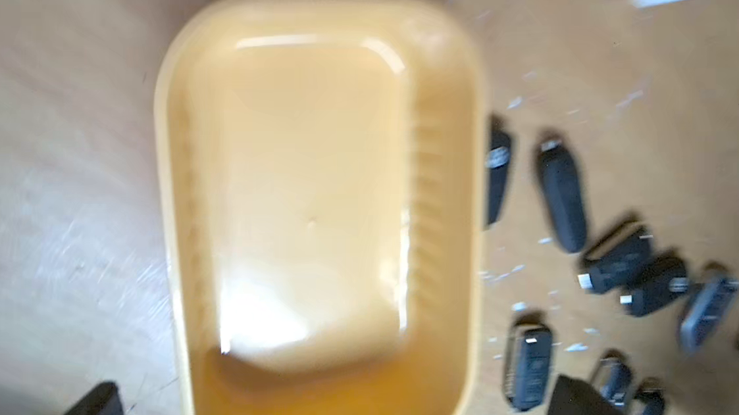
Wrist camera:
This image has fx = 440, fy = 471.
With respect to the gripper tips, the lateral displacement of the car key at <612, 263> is 8.9 inches to the right.
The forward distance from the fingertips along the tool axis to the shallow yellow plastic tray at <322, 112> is 7.8 inches.
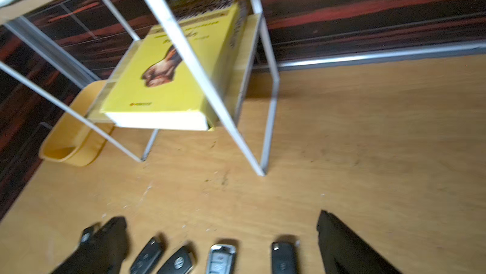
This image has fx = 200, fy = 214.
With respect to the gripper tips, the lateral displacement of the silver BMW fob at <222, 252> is 0.3 inches to the right.
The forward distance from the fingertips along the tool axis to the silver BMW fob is 4.7 inches.
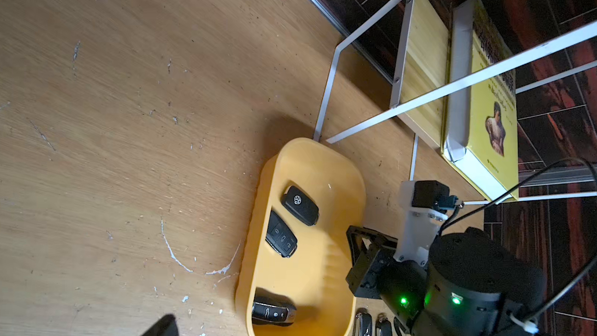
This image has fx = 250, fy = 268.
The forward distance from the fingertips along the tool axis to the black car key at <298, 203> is 10.3 inches.
